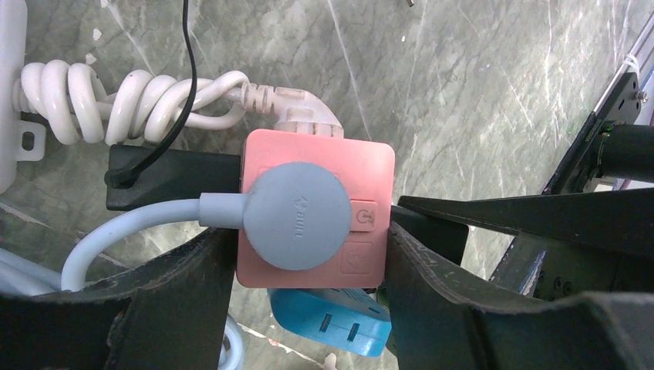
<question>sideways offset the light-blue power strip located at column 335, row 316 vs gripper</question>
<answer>1.0 centimetres right or so.</answer>
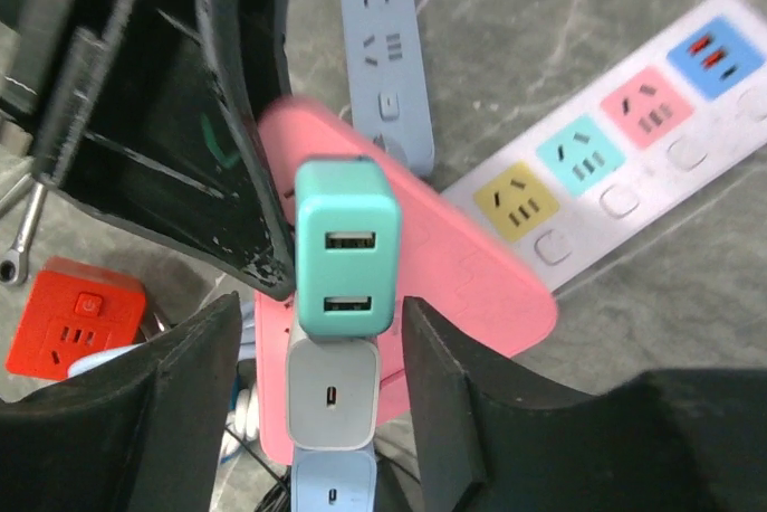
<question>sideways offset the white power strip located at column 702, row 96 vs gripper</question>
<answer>19.3 centimetres right or so.</answer>
